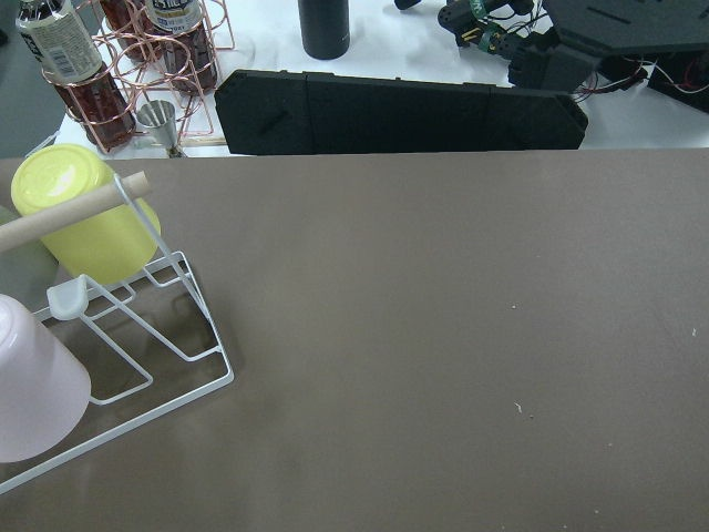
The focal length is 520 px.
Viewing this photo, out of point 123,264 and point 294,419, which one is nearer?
point 123,264

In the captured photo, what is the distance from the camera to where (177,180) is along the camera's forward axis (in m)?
0.517

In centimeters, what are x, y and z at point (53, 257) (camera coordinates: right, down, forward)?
(-21.5, -0.8, 36.8)

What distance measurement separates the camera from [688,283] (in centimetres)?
44.7

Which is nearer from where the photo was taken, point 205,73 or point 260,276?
point 260,276

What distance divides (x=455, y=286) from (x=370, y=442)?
152mm

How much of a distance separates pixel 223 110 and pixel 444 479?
431 millimetres

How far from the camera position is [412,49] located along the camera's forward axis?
0.765 meters

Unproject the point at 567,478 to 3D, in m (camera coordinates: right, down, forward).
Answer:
(0.153, 0.151, 0.371)

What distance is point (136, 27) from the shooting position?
2.054ft

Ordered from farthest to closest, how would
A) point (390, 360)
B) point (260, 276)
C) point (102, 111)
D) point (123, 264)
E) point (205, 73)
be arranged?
1. point (205, 73)
2. point (102, 111)
3. point (260, 276)
4. point (390, 360)
5. point (123, 264)

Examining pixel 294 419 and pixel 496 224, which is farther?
pixel 496 224

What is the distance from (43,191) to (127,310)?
0.087 metres

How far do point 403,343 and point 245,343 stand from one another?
13.1cm

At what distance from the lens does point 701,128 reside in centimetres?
67.6

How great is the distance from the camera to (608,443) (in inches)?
15.03

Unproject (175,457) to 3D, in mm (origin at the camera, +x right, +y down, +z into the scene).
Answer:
(-134, 141, 384)

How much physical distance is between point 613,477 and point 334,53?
640 millimetres

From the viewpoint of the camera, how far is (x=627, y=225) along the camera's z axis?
18.83 inches

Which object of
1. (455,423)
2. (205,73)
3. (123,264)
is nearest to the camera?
(123,264)

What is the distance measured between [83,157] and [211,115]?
1.266ft

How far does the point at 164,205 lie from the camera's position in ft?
1.645

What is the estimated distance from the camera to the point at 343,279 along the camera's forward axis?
1.498ft
